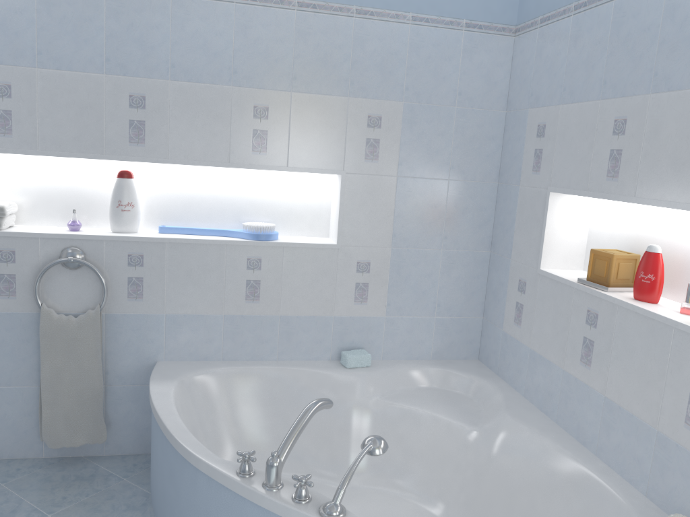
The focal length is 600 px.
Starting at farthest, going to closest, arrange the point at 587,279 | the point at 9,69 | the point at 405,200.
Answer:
1. the point at 405,200
2. the point at 9,69
3. the point at 587,279

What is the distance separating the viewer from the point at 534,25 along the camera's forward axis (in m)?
2.57

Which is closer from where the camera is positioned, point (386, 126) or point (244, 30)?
point (244, 30)

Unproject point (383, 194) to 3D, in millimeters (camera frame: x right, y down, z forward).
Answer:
(175, -296, 2747)

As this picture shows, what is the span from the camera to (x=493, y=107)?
278 cm

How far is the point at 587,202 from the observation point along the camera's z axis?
2.44 m

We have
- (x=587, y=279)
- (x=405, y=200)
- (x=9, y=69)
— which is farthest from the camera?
(x=405, y=200)

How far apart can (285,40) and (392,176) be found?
0.75 metres

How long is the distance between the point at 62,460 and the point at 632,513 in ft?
7.47

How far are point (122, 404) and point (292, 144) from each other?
4.55ft

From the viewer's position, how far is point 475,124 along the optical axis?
2.77 meters

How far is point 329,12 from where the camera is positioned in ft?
8.38

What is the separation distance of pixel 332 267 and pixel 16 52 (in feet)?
5.09

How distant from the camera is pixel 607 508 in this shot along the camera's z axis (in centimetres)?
185

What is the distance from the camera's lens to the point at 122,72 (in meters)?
2.43

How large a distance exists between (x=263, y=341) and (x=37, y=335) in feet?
3.15

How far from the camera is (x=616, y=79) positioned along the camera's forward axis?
2028 mm

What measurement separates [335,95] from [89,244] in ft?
4.04

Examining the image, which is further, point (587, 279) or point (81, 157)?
point (81, 157)

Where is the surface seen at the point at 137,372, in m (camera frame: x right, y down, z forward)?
(-0.93, 0.51, 2.66)

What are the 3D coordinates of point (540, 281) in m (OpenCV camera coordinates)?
(0.80, 0.10, 2.46)

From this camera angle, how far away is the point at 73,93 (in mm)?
2408

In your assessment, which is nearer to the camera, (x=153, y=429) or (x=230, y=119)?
(x=153, y=429)
